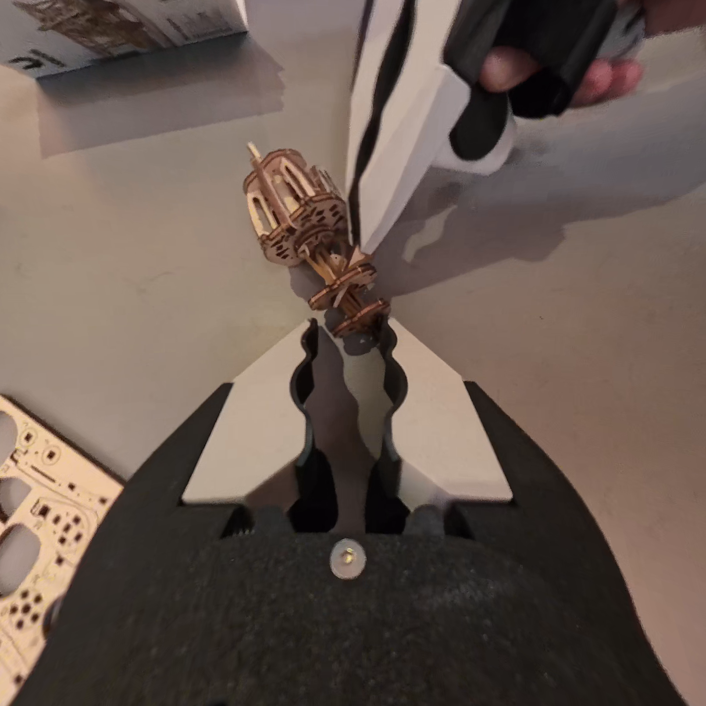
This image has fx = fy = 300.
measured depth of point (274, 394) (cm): 9
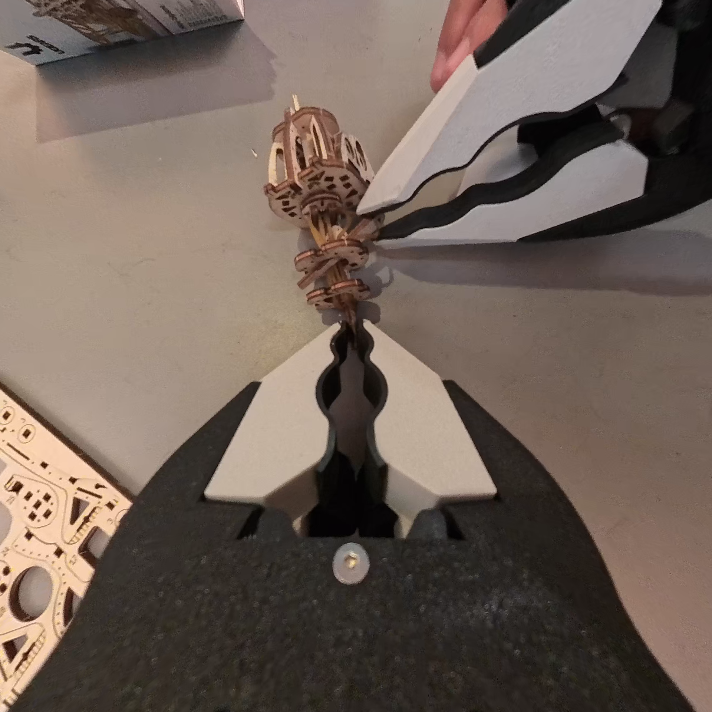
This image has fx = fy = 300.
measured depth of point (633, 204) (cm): 11
